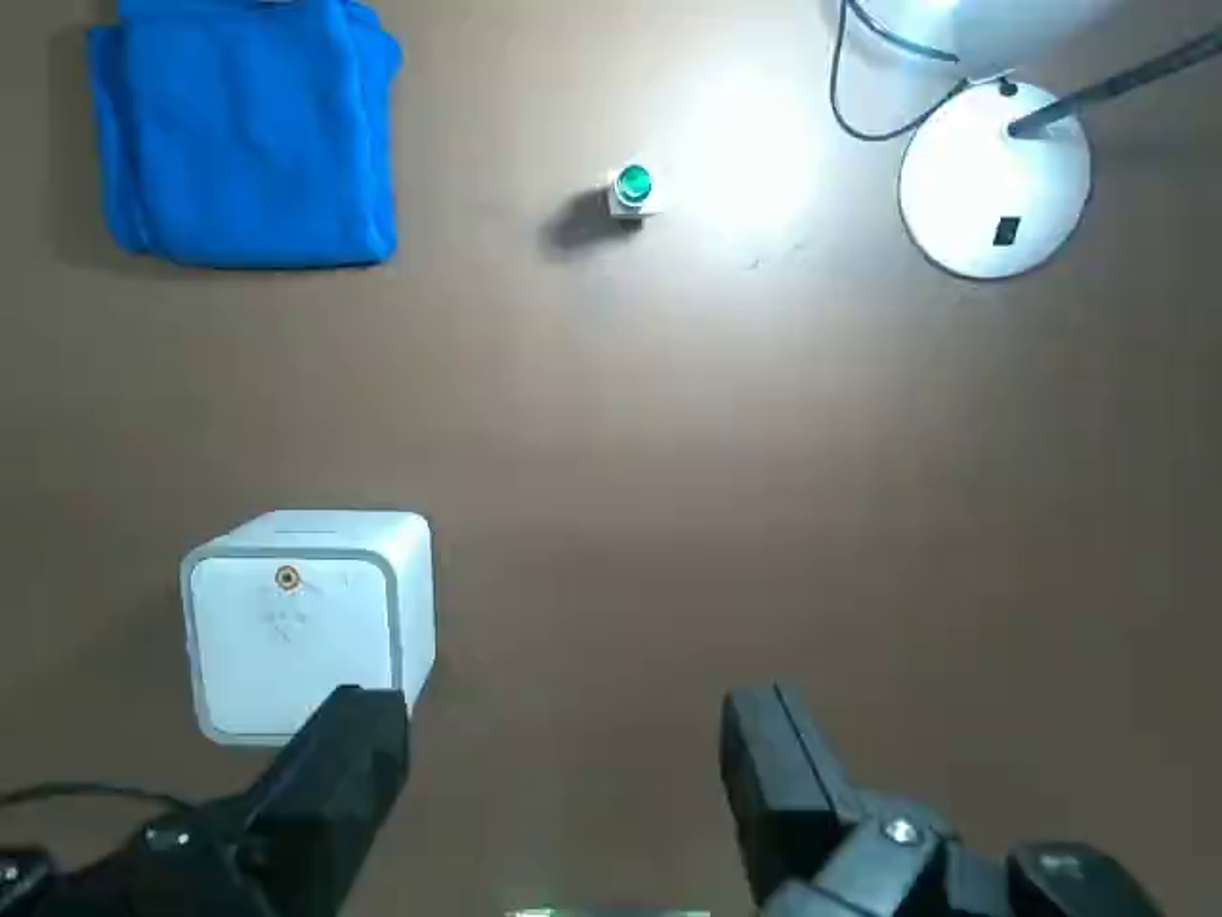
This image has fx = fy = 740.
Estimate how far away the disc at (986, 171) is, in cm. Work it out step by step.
Actual span ≈ 13.8 cm
Edge pixels: (936, 115), (1058, 250)
Span in pixels = √((1058 − 936)² + (250 − 115)²) = 182 px
Distance = focal length × actual span / span in pixels = 740 × 13.8 / 182 = 56.1 cm
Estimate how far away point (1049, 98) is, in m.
0.53
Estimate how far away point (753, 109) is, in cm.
54.5
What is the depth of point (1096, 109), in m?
0.54
